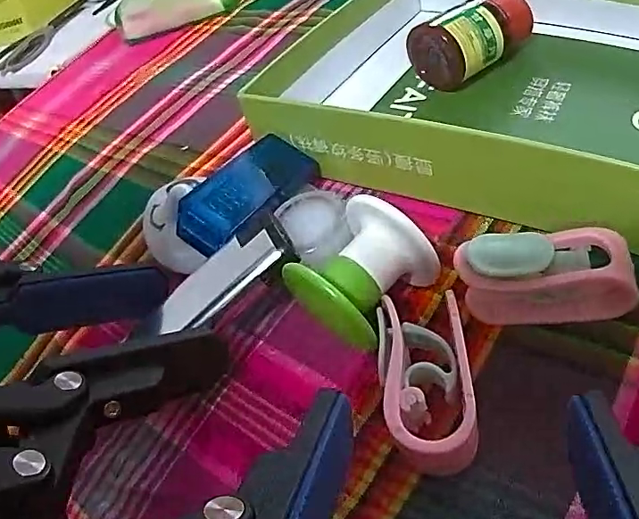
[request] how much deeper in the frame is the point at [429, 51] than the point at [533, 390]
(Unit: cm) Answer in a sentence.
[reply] Compared with the point at [533, 390], the point at [429, 51] is farther from the lens by 8.6 cm.
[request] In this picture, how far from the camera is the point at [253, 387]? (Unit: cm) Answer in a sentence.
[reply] Seen from the camera, the point at [253, 387] lies at a depth of 15.9 cm.
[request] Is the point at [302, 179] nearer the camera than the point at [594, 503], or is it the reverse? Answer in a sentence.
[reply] Between the point at [302, 179] and the point at [594, 503], the one more in the foreground is the point at [594, 503].
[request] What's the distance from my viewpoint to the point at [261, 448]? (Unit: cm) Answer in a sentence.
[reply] From the viewpoint of this photo, the point at [261, 448] is 14.5 cm away.
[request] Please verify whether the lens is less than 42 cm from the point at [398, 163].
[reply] yes
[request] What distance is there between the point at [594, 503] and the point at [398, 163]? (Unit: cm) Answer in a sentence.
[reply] The distance from the point at [594, 503] to the point at [398, 163] is 12.4 cm.
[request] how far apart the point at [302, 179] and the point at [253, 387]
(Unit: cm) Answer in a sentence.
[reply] The direct distance between the point at [302, 179] and the point at [253, 387] works out to 7.6 cm.
